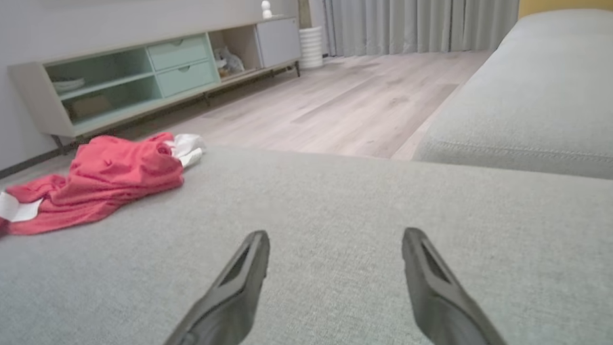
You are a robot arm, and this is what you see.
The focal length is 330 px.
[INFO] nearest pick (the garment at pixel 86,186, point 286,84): The garment at pixel 86,186
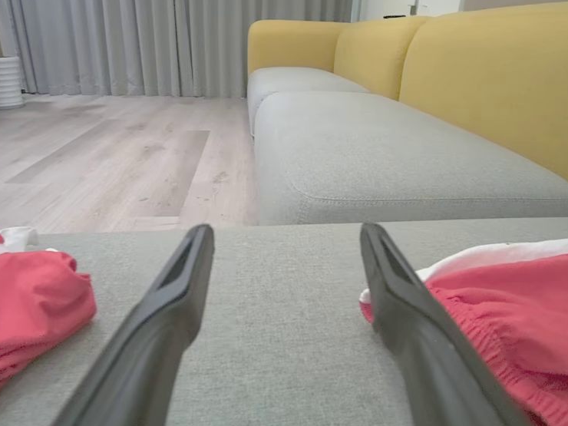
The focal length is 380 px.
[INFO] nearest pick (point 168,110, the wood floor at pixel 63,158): The wood floor at pixel 63,158
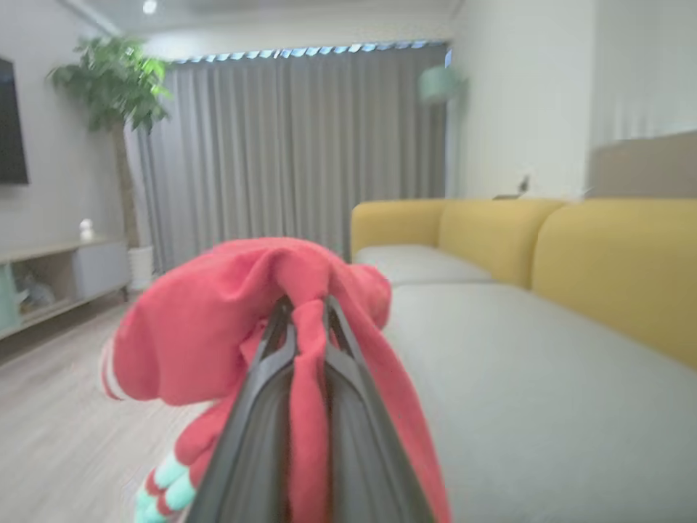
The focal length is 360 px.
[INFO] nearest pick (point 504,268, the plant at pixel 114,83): Point 504,268
